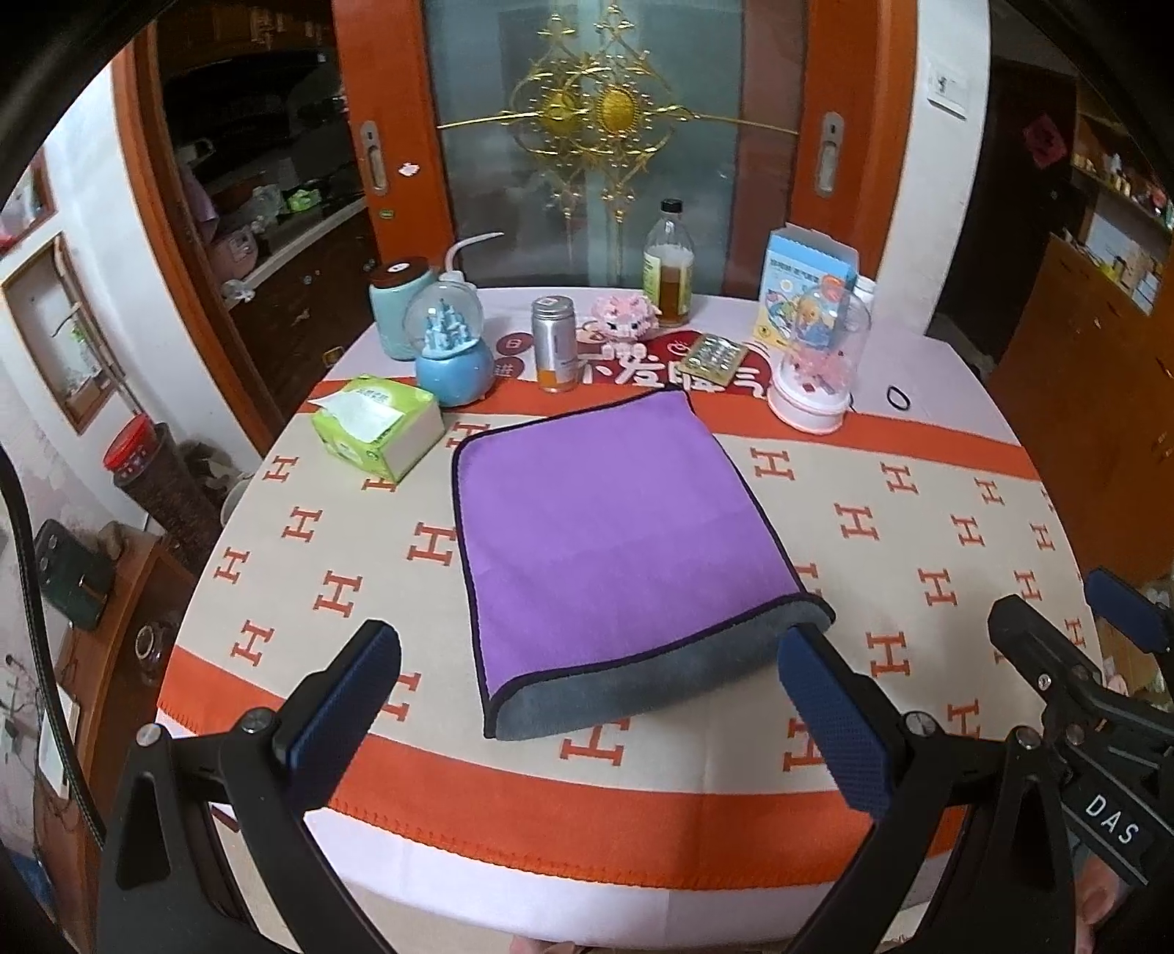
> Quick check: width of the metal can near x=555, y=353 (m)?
Approx. 0.053 meters
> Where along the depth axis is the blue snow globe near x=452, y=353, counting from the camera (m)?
Approx. 0.494 meters
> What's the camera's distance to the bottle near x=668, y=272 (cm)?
Approx. 57.7 centimeters
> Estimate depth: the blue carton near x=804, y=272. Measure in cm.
Approx. 50.5 centimeters
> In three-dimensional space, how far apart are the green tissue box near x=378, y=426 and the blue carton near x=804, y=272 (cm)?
Approx. 56.7 centimeters
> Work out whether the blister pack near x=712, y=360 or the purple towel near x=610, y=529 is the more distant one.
The blister pack
